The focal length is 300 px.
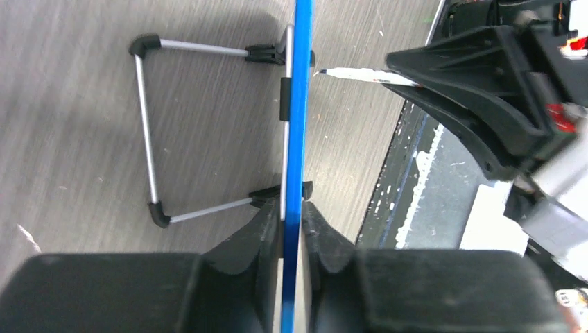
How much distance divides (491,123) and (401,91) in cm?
7.1

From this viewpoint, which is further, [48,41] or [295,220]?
[48,41]

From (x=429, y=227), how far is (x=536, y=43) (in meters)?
0.44

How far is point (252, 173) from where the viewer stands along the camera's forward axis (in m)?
0.32

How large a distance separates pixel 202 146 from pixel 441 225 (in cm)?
52.5

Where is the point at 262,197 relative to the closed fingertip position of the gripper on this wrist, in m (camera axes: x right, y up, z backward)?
(-0.032, -0.014, -0.177)

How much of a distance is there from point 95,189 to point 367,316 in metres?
0.26

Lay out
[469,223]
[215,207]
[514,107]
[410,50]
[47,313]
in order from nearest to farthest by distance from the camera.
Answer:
[47,313] < [514,107] < [410,50] < [215,207] < [469,223]

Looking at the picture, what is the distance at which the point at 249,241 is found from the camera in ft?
0.30

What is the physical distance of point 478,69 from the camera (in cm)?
21.7

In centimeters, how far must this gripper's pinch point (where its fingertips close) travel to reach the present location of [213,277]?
10.7

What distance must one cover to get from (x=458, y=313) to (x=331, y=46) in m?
0.35

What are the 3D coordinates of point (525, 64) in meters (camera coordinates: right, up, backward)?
(0.154, 0.069, -0.196)

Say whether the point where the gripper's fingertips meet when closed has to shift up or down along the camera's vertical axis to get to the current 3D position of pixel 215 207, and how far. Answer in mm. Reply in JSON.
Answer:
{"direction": "down", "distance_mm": 22}

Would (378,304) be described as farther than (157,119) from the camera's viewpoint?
No

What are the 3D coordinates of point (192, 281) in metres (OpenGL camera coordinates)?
(-0.012, -0.014, -0.036)

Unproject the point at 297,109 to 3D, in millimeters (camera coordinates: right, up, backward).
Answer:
(1, 20, -103)

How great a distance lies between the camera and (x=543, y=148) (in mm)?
180

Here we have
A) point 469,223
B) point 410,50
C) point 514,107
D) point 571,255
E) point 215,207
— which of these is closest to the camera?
point 571,255

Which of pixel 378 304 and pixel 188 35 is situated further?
pixel 188 35

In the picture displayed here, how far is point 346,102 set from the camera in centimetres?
38.1

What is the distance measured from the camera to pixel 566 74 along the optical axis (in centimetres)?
18.1

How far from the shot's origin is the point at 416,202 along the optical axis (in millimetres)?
530

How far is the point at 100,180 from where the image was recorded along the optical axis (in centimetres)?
23.6

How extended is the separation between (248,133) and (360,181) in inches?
7.72

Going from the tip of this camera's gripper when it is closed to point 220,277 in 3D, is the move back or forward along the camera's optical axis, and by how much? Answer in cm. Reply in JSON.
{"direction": "back", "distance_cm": 10.6}

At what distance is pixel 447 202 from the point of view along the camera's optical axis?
0.60 metres
